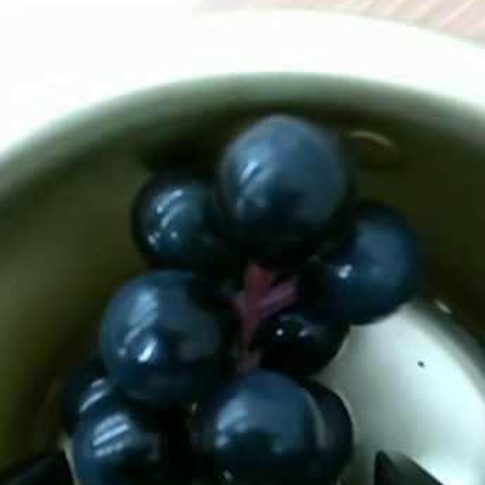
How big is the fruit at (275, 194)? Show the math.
Real size ≈ 2.1 cm
Endpoints: (228, 234), (339, 142)
Apparent size = √((339 - 228)² + (234 - 142)²) = 144 px
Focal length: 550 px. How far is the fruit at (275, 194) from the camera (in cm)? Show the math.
Distance = focal length · real size / apparent size = 550 · 2.1 / 144 = 8.0 cm
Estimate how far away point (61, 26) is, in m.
0.153
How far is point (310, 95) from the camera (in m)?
0.078
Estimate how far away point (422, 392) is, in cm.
13.5
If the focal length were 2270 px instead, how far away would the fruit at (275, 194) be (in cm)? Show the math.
Distance = focal length · real size / apparent size = 2270 · 2.1 / 144 = 33.1 cm
